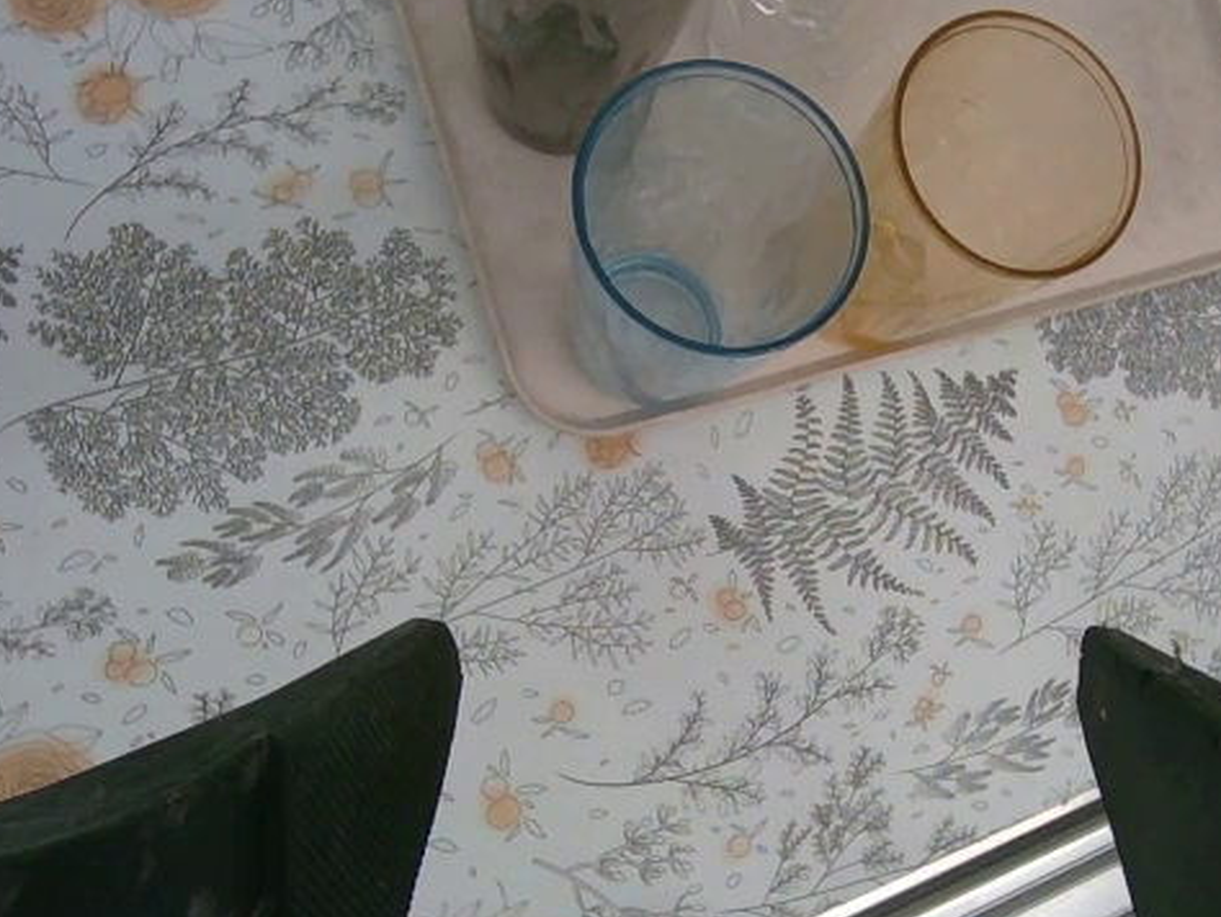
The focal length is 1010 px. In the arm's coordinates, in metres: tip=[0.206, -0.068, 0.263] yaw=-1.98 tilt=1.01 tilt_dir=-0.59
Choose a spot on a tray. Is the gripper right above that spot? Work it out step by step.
Tray: pixel (1178, 220)
Spot straight below the gripper: (599, 636)
Offset right in the picture ≈ 0.272 m
Offset up in the picture ≈ 0.197 m
Picture right, in the arm's axes = (cos(yaw), sin(yaw)) = (cos(-1.98), sin(-1.98)) = (-0.398, -0.917)
Picture up, in the arm's axes = (-sin(yaw), cos(yaw)) = (0.917, -0.398)
Move = offset right * picture right + offset up * picture up = 0.272 * (-0.398, -0.917) + 0.197 * (0.917, -0.398) = (0.072, -0.328) m
New position = tip + move = (0.206, -0.068) + (0.072, -0.328) = (0.278, -0.396) m
Distance to move = sqrt(0.072^2 + (-0.328)^2) = 0.336 m
Lined up (within 0.02 m)? 0.336 >= 0.02, so no
